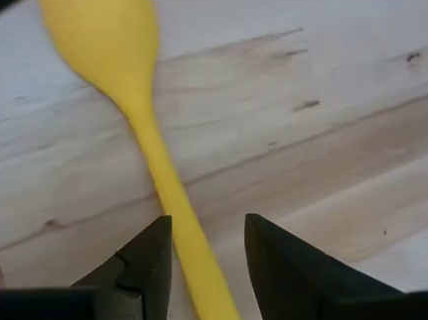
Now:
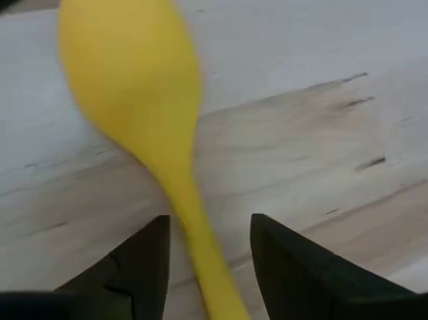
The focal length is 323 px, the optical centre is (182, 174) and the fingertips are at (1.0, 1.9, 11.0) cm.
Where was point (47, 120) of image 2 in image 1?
[32, 63]
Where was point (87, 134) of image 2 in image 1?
[66, 74]
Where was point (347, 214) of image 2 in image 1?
[284, 147]
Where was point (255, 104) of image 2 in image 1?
[206, 52]
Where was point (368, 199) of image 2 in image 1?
[304, 135]
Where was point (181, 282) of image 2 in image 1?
[141, 199]
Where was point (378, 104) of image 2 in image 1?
[312, 55]
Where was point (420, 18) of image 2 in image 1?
out of view
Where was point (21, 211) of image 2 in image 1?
[11, 135]
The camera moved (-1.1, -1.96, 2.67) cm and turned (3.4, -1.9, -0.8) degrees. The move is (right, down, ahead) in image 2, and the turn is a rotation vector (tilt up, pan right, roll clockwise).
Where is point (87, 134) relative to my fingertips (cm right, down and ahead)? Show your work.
Match in image 1: (66, 74)
Lens distortion: small
Without the rotation = (66, 74) rotated by (-3.4, 1.9, 0.8) degrees = (81, 94)
Parallax in y = 94 − 134 = -40 px
Pixels from centre = 94 − 174 = -80 px
Depth = (focal length × move down − pixels from centre × move ahead) / parallax = (323 × (-1.96) − (-80) × 2.67) / (-40) = (-633.08 − (-213.6)) / (-40) = -419.48 / (-40) = 10.5 cm
Right of the camera = (x − centre x) × depth / focal length = (87 − 182) × 10.5 / 323 = -3.1 cm
Down from the camera = (y − centre y) × depth / focal length = (134 − 174) × 10.5 / 323 = -1.3 cm
Offset = (right, down, depth) − fingertips = (-3.1, -1.3, 10.5) − (1.0, 1.9, 11.0) = (-4.1, -3.2, -0.5) cm
Between the fingers? no
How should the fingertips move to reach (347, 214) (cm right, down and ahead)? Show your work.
Match in image 1: (284, 147)
Lens distortion: small
Without the rotation = (284, 147) rotated by (-3.4, 1.9, 0.8) degrees = (296, 168)
Parallax in x = 296 − 347 = -51 px
Pixels from centre = 296 − 182 = 114 px
Depth = (focal length × move right − pixels from centre × move ahead) / parallax = (323 × (-1.1) − 114 × 2.67) / (-51) = (-355.3 − 304.38) / (-51) = -659.68 / (-51) = 12.9 cm
Right of the camera = (x − centre x) × depth / focal length = (347 − 182) × 12.9 / 323 = 6.6 cm
Down from the camera = (y − centre y) × depth / focal length = (214 − 174) × 12.9 / 323 = 1.6 cm
Offset = (right, down, depth) − fingertips = (6.6, 1.6, 12.9) − (1.0, 1.9, 11.0) = (5.6, -0.3, 1.9) cm
Between the fingers? no
